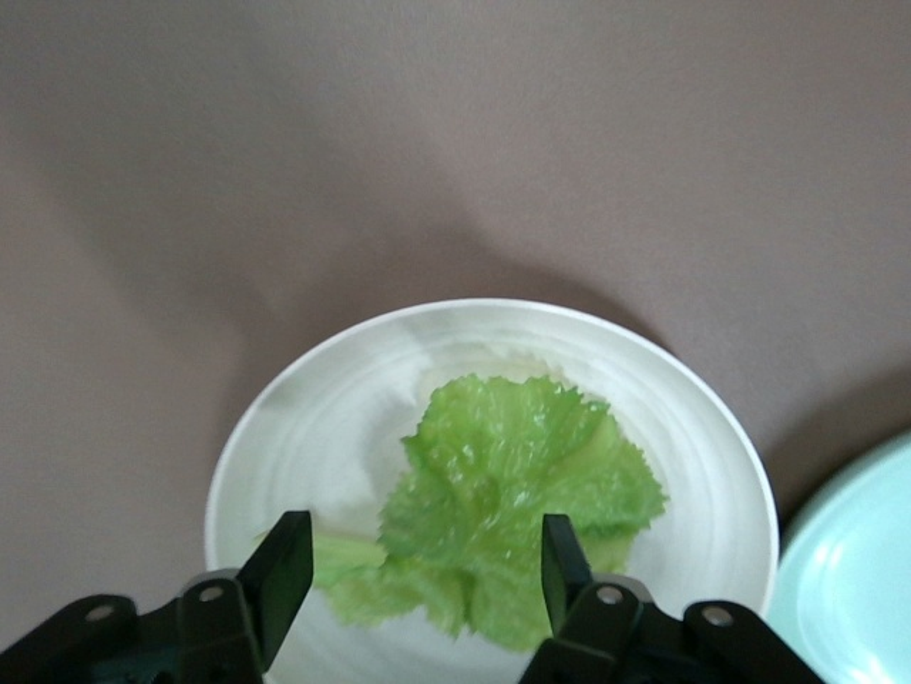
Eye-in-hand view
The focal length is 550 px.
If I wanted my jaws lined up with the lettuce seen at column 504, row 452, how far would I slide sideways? Right by 2.7 centimeters
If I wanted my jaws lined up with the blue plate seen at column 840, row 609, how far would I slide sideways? Right by 17.8 centimeters
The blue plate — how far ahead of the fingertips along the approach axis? 7.2 centimeters
